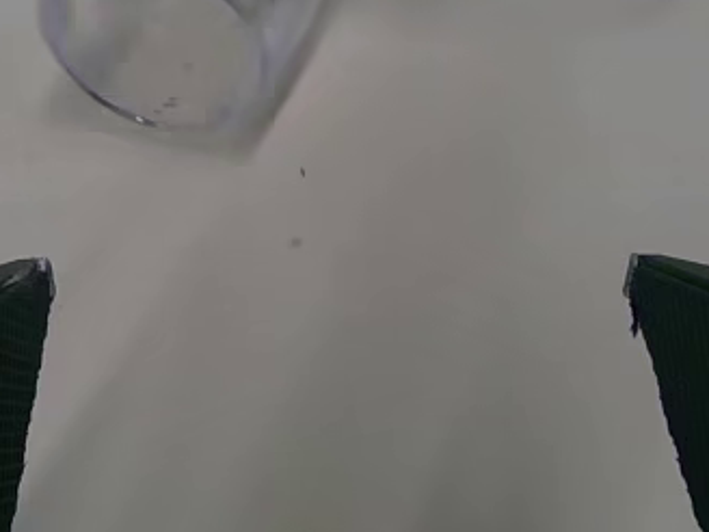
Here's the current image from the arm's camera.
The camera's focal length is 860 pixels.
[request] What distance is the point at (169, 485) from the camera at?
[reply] 16.9 cm
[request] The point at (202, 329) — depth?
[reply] 18.9 cm
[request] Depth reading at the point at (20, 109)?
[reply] 21.7 cm
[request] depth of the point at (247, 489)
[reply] 17.1 cm
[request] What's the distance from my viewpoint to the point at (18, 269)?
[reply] 9.4 cm
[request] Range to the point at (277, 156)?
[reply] 21.6 cm
